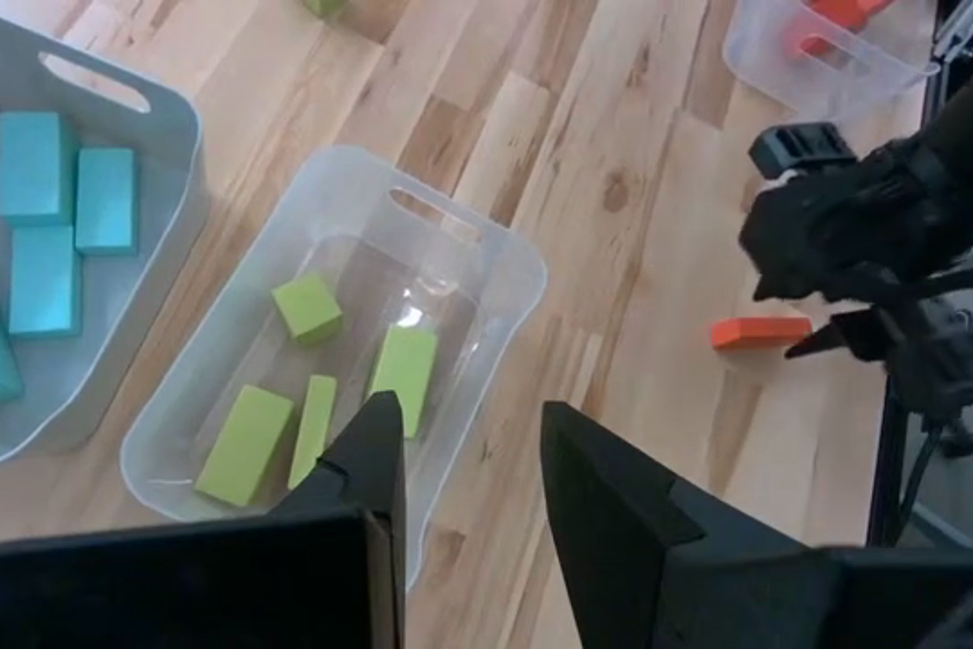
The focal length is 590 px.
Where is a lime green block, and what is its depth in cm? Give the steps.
Location: (238, 462)
Opposite edges: (220, 499), (271, 394)
Size in the image = sqrt((271 - 220)^2 + (499 - 394)^2) = 117 px
Real size: about 6.1 cm
Distance from the camera = focal length * real size / size in the image = 590 * 6.1 / 117 = 30.8 cm
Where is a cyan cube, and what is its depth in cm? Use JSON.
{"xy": [38, 136], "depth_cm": 31.6}
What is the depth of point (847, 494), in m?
0.41
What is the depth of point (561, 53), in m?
0.46
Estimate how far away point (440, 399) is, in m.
0.36
